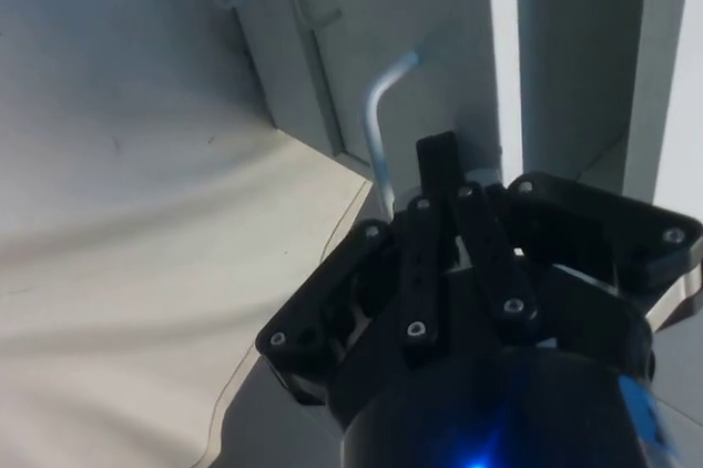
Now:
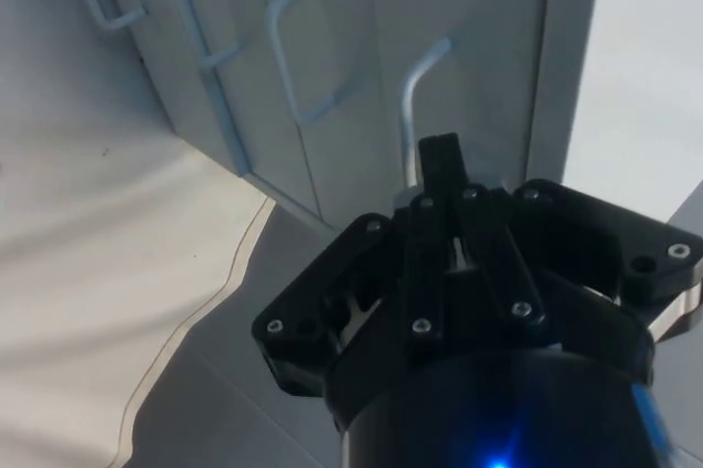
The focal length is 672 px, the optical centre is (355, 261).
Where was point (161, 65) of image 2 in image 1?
[265, 51]
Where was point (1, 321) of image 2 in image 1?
[109, 298]
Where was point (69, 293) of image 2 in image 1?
[171, 277]
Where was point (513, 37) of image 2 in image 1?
out of view
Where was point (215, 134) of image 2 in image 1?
[313, 115]
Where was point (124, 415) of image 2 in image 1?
[215, 411]
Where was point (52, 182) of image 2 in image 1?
[162, 165]
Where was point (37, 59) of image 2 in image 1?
[155, 44]
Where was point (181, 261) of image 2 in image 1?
[273, 256]
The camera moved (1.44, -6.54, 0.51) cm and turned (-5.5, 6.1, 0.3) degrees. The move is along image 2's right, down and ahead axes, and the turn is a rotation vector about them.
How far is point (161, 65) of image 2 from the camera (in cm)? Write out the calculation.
Same point in image 1: (265, 51)
Lens distortion: small
With the camera's turn undone = (265, 51) rotated by (5.5, -6.1, -0.3) degrees = (185, -27)
Parallax in y = -27 - 65 = -92 px
Pixels from centre = -27 - 261 = -288 px
Depth = (focal length × move down - pixels from centre × move ahead) / parallax = (672 × (-6.54) - (-288) × 0.51) / (-92) = (-4394.88 - (-146.88)) / (-92) = -4248 / (-92) = 46.2 cm
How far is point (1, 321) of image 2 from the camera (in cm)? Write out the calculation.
Same point in image 1: (109, 298)
Lens distortion: small
With the camera's turn undone = (109, 298) rotated by (5.5, -6.1, -0.3) degrees = (24, 235)
Parallax in y = 235 - 321 = -86 px
Pixels from centre = 235 - 261 = -26 px
Depth = (focal length × move down - pixels from centre × move ahead) / parallax = (672 × (-6.54) - (-26) × 0.51) / (-86) = (-4394.88 - (-13.26)) / (-86) = -4381.62 / (-86) = 50.9 cm
